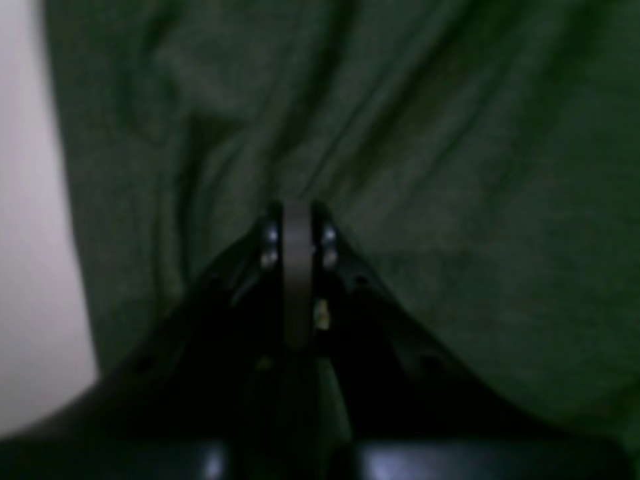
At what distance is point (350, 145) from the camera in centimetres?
12.0

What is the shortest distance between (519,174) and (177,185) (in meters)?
0.116

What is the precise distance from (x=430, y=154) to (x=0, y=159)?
0.476 feet

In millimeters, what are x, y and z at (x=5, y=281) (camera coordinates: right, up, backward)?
(-108, -14, -116)

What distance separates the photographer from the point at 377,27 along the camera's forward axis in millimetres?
123

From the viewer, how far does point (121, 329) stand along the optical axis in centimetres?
11.4

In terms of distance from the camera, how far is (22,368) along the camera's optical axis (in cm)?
11.7

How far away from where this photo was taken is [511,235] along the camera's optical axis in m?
0.131

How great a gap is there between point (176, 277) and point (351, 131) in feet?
0.241

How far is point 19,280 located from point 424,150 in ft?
0.473

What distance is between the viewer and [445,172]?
0.411ft

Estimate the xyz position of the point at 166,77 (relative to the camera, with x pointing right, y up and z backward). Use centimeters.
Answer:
(-5.0, 5.3, -11.5)

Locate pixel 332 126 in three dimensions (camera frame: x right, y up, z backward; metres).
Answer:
(0.004, 0.037, -0.119)

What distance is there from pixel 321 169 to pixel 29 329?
0.374 ft

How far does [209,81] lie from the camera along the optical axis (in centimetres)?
11.4

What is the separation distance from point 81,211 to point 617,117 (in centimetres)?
19.3

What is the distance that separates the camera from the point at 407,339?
6.9 cm

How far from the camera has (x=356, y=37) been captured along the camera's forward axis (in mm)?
121
